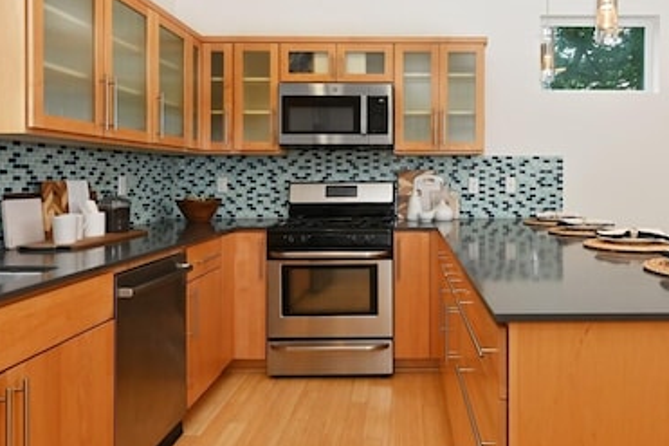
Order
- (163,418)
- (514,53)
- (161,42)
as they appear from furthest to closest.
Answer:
(514,53), (161,42), (163,418)

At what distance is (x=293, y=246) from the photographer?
10.7 feet

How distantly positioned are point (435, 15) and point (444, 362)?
236cm

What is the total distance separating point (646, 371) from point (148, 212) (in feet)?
10.3

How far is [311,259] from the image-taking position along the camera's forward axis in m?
3.23

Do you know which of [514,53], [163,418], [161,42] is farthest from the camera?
[514,53]

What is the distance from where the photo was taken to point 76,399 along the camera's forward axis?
1834mm

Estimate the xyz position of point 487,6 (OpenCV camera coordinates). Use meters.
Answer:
(1.10, -1.56, 3.58)

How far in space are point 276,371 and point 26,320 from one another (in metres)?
1.88

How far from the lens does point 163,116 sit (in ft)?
9.98

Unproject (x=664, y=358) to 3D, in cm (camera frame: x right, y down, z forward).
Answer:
(74, 30, 112)

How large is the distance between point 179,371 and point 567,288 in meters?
1.83

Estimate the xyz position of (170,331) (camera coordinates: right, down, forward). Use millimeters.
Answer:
(-689, 458, 2458)

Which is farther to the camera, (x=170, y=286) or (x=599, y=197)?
(x=599, y=197)

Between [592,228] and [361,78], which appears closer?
[592,228]

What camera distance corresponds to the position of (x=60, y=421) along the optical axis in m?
1.76

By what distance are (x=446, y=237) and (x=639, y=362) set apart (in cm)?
151

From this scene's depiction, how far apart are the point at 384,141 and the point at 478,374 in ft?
6.80

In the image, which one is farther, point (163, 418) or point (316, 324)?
point (316, 324)

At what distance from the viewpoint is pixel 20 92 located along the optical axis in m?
1.98

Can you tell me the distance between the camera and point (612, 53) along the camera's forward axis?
3.61 metres

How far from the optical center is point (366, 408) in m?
2.83

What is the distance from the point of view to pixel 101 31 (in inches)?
93.9
